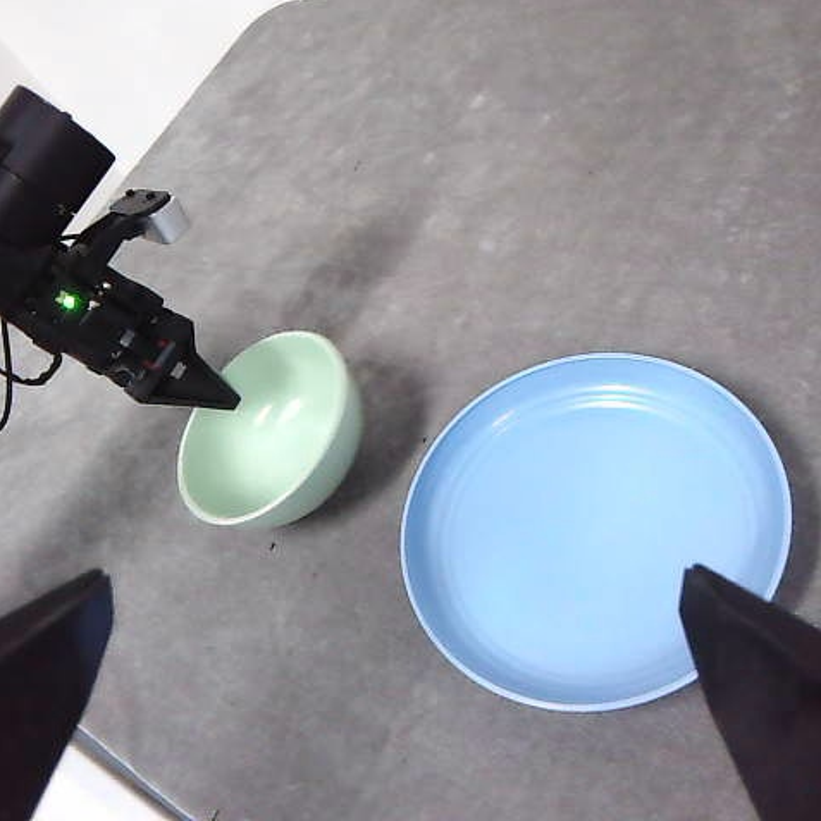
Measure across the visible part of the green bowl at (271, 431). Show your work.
Real size ≈ 13.1 cm
Edge pixels: (212, 524), (335, 350)
Size in the image = √((335 − 212)² + (524 − 350)²) = 213 px
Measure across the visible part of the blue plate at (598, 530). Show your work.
Real size ≈ 19.5 cm
Edge pixels: (459, 671), (723, 390)
Size in the image = √((723 − 459)² + (671 − 390)²) = 386 px
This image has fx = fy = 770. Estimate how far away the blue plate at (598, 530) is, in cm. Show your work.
Depth = focal length × real size / size in the image = 770 × 19.5 / 386 = 38.9 cm
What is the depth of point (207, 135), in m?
0.85
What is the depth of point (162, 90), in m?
1.20
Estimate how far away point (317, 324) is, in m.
0.60
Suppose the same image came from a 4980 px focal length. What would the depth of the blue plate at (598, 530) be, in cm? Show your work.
Depth = focal length × real size / size in the image = 4980 × 19.5 / 386 = 251.6 cm
